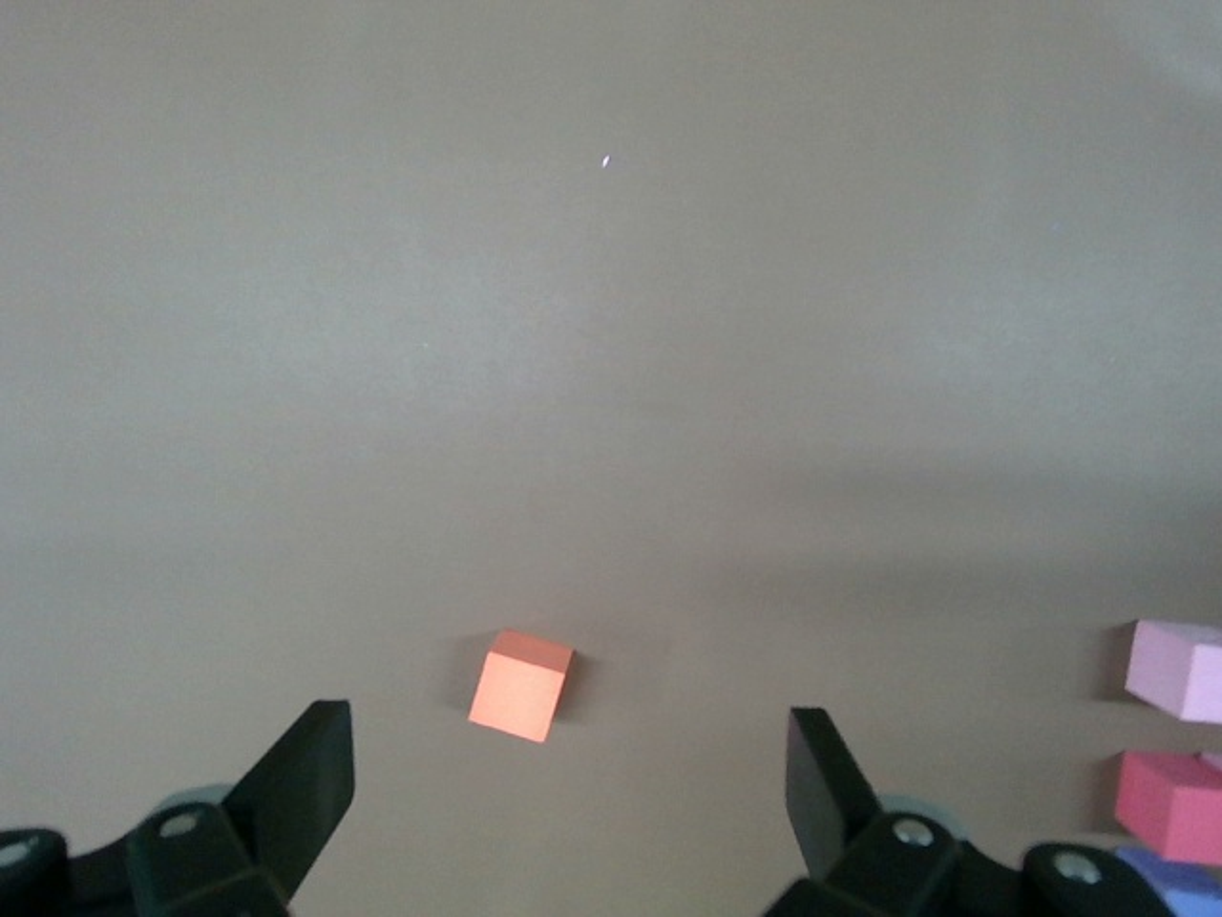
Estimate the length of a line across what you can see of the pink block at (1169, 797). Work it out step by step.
True span ~ 8.4 cm
Endpoints: (1167, 858), (1172, 754)
Span in the image = sqrt((1172 - 1167)**2 + (858 - 754)**2) = 104 px
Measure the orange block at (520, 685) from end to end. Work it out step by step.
True span ~ 7.8 cm
Endpoints: (506, 732), (535, 637)
Span in the image = sqrt((535 - 506)**2 + (732 - 637)**2) = 99 px
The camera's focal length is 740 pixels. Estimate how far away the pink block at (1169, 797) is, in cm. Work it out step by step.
Depth = focal length * true span / span in the image = 740 * 8.4 / 104 = 59.8 cm
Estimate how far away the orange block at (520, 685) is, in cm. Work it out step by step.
Depth = focal length * true span / span in the image = 740 * 7.8 / 99 = 58.3 cm
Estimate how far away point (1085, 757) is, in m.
0.625
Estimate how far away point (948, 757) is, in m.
0.629
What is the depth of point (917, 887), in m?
0.093
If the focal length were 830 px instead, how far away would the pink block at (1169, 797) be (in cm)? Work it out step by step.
Depth = focal length * true span / span in the image = 830 * 8.4 / 104 = 67.0 cm
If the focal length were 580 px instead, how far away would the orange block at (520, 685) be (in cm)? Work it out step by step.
Depth = focal length * true span / span in the image = 580 * 7.8 / 99 = 45.7 cm
